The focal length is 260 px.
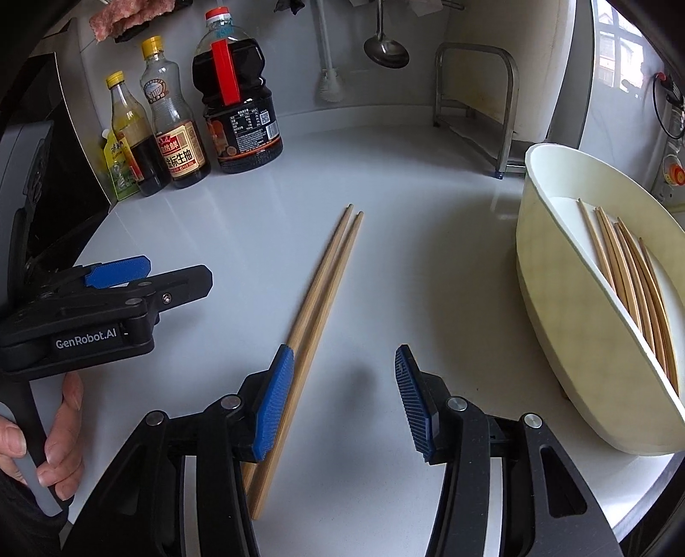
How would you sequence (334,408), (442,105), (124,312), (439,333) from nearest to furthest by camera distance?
(124,312), (334,408), (439,333), (442,105)

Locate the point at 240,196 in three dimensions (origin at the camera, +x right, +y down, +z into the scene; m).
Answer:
(-0.123, -0.113, 0.281)

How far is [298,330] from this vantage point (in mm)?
158

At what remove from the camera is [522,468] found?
4.8 cm

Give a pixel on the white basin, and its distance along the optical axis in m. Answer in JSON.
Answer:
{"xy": [557, 274], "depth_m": 0.097}

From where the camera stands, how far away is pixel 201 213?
27.2 centimetres

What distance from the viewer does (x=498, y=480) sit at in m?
0.092

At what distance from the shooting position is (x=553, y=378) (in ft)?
0.395

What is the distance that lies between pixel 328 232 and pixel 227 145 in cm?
22.1

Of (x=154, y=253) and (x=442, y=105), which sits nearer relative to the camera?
(x=154, y=253)

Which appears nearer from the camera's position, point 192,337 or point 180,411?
point 180,411

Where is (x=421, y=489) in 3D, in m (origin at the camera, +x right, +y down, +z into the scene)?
(0.038, 0.097, 0.099)

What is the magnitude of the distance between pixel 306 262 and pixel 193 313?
3.86 inches

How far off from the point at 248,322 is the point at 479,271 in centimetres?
17.0

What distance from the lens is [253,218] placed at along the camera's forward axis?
0.811 feet

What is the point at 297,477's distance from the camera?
108 millimetres

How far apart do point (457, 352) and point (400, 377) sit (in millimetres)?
55

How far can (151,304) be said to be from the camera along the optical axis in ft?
0.308
